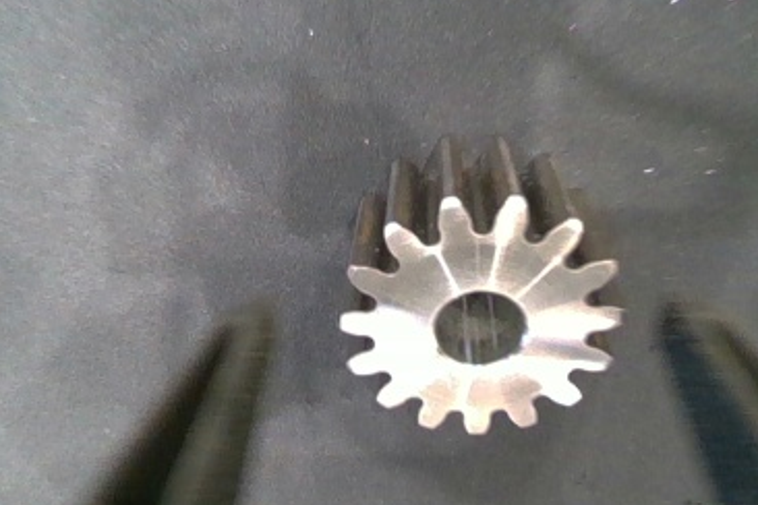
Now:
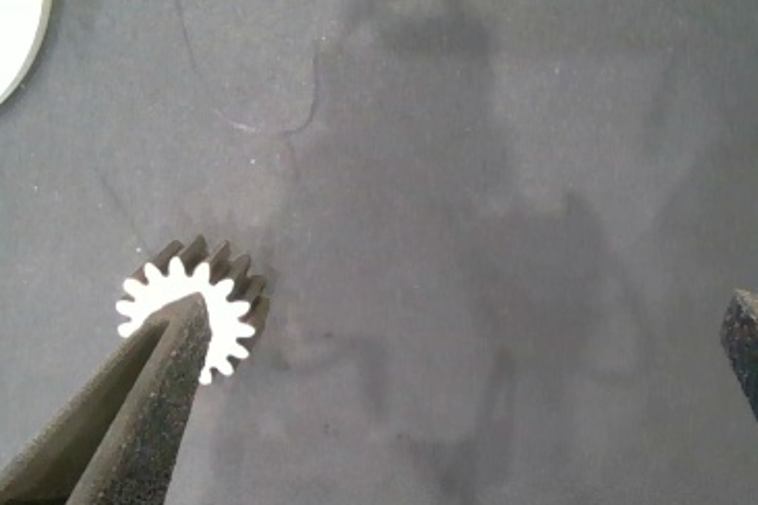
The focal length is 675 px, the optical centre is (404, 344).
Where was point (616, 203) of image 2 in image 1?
out of view
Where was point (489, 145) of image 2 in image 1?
out of view
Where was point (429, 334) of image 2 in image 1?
out of view
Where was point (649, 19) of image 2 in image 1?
out of view
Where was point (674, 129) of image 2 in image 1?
out of view
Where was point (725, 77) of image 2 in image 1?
out of view
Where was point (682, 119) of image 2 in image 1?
out of view
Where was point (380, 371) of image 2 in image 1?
hidden
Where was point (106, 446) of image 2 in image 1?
on the gripper
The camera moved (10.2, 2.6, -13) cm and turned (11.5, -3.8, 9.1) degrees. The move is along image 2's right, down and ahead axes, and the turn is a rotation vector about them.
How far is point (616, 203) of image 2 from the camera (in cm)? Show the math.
In image 1: out of view, so can't triangulate
Depth by eye ~ 25.6 cm
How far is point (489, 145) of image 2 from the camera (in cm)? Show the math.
In image 1: out of view, so can't triangulate
Depth by eye ~ 24.8 cm
